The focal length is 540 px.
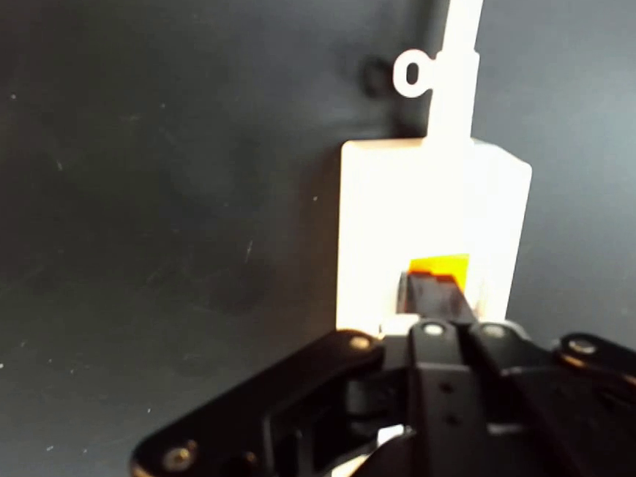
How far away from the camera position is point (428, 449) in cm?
7.9

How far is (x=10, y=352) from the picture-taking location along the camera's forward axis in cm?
18.4

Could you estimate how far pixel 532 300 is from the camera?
0.764 ft

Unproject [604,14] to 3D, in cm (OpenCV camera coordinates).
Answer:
(10.0, -7.9, 18.6)

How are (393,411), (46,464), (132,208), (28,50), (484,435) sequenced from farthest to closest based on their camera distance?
(46,464), (132,208), (28,50), (393,411), (484,435)

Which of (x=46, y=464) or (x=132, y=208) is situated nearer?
(x=132, y=208)

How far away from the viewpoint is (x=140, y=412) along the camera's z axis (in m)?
0.21

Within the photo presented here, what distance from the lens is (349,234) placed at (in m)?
0.18

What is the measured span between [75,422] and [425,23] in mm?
187

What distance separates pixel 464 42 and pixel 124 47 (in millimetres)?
99

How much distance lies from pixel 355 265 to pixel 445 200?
37 millimetres

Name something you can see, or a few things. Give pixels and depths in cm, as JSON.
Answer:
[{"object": "button", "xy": [451, 265], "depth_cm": 17.3}]

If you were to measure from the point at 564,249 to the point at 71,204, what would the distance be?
190 mm

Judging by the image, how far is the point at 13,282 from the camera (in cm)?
17.5

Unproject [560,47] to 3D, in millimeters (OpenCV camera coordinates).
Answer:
(85, -67, 188)

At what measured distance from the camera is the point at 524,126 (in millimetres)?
197

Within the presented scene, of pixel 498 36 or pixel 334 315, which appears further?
pixel 334 315

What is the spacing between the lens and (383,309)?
180 mm
